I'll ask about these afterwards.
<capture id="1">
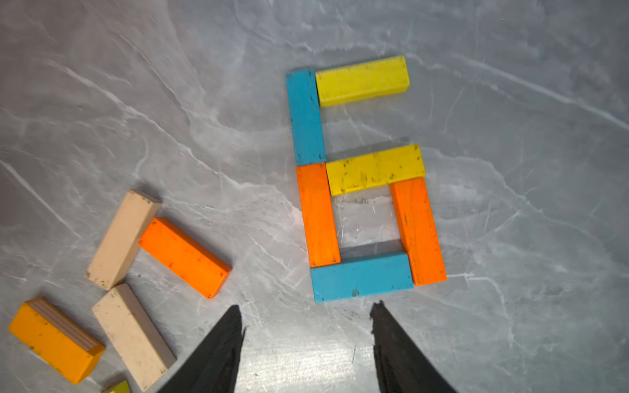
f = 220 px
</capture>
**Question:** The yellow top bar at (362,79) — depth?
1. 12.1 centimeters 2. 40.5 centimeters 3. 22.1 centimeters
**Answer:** 3. 22.1 centimeters

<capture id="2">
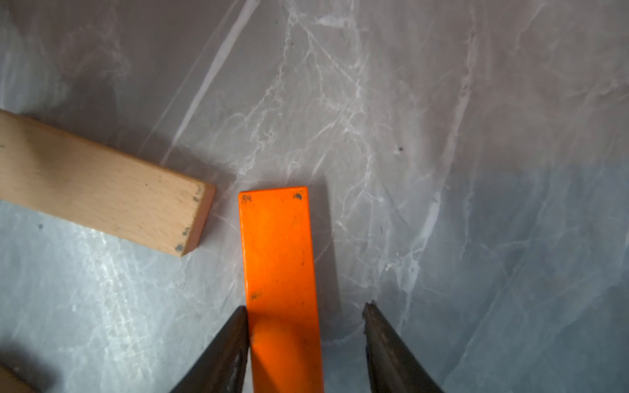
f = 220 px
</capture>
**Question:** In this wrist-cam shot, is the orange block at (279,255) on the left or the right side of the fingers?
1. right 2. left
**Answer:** 2. left

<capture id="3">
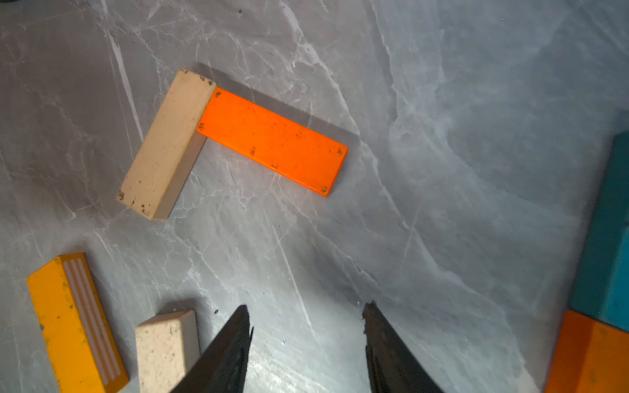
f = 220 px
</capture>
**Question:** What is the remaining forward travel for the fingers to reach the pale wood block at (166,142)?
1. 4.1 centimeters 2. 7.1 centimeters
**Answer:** 2. 7.1 centimeters

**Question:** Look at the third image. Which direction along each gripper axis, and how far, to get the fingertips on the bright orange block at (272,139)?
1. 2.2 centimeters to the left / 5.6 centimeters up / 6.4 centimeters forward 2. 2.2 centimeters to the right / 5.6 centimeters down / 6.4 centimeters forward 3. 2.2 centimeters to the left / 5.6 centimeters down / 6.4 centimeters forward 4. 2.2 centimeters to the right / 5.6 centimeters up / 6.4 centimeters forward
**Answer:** 1. 2.2 centimeters to the left / 5.6 centimeters up / 6.4 centimeters forward

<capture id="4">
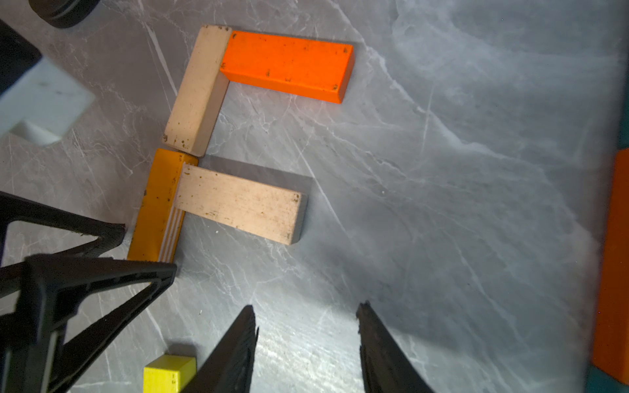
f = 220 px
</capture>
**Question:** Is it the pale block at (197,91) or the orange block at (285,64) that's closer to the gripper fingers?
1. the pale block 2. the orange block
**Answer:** 2. the orange block

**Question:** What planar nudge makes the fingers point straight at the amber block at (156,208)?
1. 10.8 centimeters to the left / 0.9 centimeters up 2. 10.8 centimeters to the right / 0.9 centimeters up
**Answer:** 1. 10.8 centimeters to the left / 0.9 centimeters up

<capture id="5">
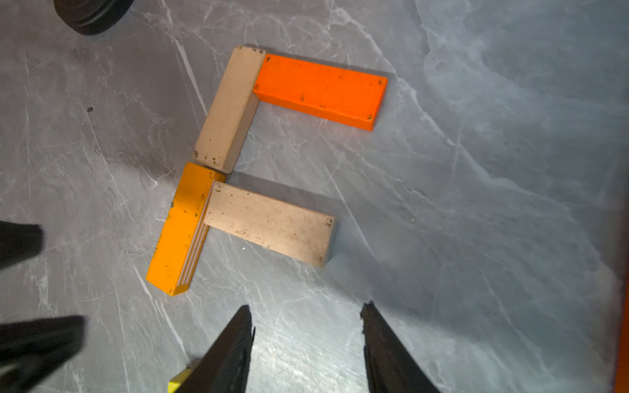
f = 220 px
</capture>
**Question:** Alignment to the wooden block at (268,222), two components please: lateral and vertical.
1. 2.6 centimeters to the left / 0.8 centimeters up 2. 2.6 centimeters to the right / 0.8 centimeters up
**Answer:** 1. 2.6 centimeters to the left / 0.8 centimeters up

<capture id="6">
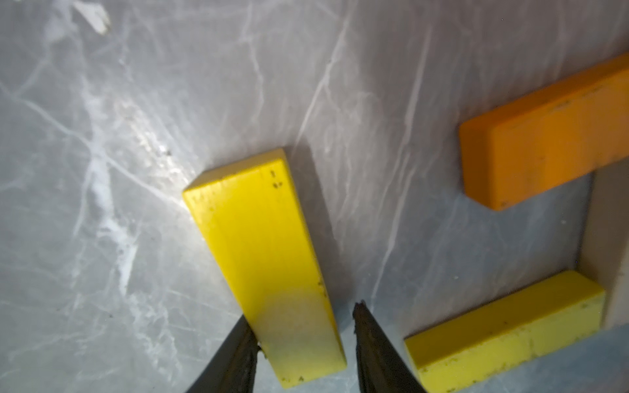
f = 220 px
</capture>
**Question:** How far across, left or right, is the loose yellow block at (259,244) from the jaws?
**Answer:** 1.5 centimeters to the left.

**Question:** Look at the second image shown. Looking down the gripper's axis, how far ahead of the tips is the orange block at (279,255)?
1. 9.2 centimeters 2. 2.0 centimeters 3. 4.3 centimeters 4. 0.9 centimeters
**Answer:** 4. 0.9 centimeters

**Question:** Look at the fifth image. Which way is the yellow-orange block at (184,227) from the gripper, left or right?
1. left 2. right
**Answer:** 1. left

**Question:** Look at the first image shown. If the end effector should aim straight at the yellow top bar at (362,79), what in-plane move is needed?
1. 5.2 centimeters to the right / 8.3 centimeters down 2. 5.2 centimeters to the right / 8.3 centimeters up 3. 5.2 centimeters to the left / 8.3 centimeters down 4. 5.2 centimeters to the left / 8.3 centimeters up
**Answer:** 2. 5.2 centimeters to the right / 8.3 centimeters up

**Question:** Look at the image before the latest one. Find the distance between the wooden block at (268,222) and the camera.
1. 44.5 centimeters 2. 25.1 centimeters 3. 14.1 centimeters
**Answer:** 3. 14.1 centimeters

